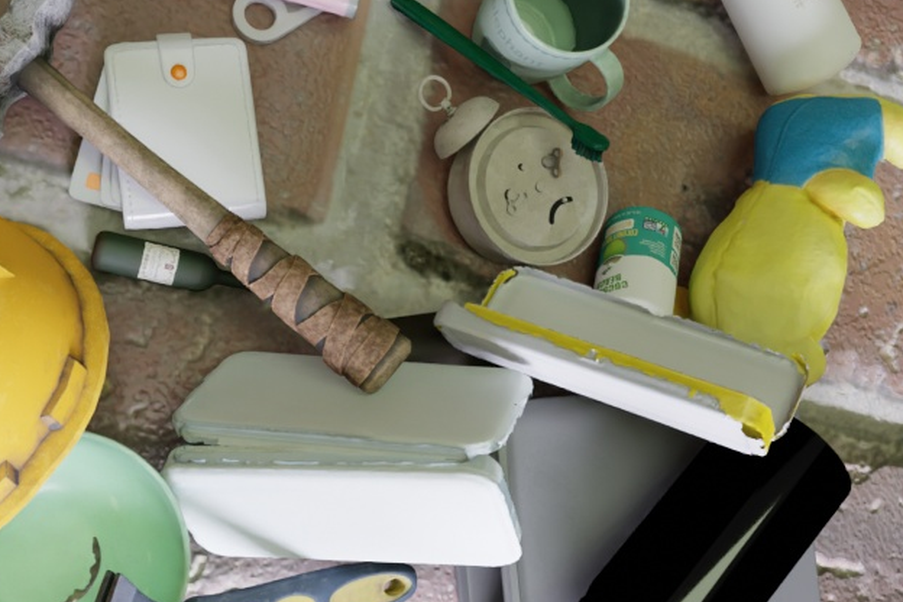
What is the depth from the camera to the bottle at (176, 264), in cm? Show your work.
Edges: (91, 253), (243, 286)
Actual span across the line of sight ≈ 9.6 cm
Apparent span = √((243 - 91)² + (286 - 253)²) = 156 px
Focal length ≈ 1330 px
Distance = focal length × actual span / apparent span = 1330 × 9.6 / 156 = 81.8 cm
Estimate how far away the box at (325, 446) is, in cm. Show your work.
Edges: (163, 472), (511, 495)
Actual span across the line of sight ≈ 20.8 cm
Apparent span = √((511 - 163)² + (495 - 472)²) = 349 px
Distance = focal length × actual span / apparent span = 1330 × 20.8 / 349 = 79.3 cm
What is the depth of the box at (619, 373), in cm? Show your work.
Edges: (443, 305), (787, 428)
Actual span across the line of sight ≈ 21.7 cm
Apparent span = √((787 - 443)² + (428 - 305)²) = 365 px
Distance = focal length × actual span / apparent span = 1330 × 21.7 / 365 = 79.1 cm
